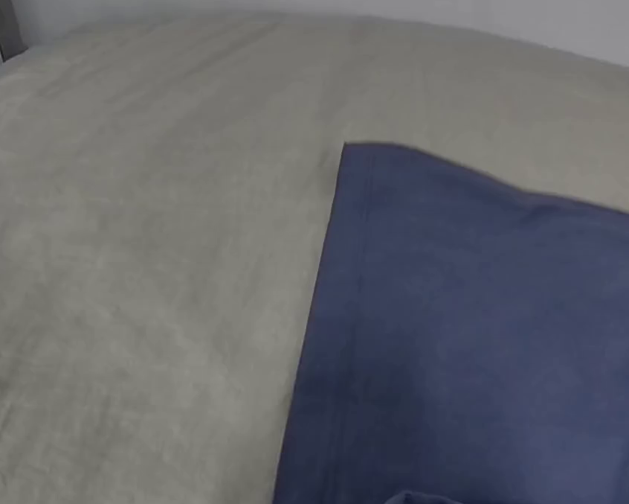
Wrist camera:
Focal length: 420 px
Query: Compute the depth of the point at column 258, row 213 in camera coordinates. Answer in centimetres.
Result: Roughly 22.8 centimetres from the viewpoint.
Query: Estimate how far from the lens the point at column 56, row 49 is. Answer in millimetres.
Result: Looks like 748 millimetres.
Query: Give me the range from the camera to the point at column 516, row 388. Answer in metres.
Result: Estimated at 0.142 metres.
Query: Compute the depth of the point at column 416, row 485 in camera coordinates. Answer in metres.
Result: 0.116 metres.
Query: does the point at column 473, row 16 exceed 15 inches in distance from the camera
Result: Yep
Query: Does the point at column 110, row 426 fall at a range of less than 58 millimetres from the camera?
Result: Nope
